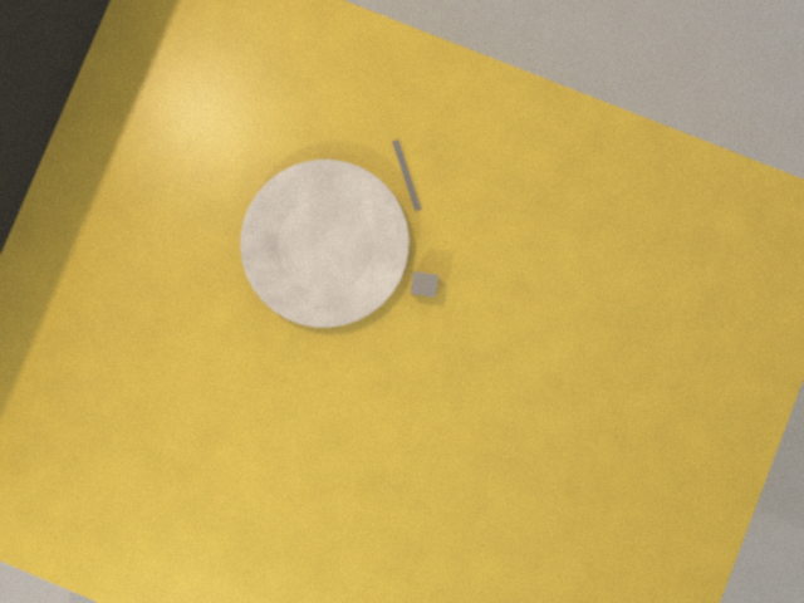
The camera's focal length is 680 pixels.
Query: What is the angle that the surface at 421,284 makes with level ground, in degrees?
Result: 0°
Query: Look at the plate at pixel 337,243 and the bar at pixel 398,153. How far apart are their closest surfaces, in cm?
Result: 2.6 cm
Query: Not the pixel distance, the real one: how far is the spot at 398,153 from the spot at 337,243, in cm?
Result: 17.6 cm
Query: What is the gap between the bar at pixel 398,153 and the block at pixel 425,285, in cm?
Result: 10.1 cm
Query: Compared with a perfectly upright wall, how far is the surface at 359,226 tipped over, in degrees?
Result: 90°
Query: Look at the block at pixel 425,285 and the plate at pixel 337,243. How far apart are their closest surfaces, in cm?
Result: 1.5 cm
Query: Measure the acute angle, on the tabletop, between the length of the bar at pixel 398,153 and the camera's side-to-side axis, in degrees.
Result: 72°
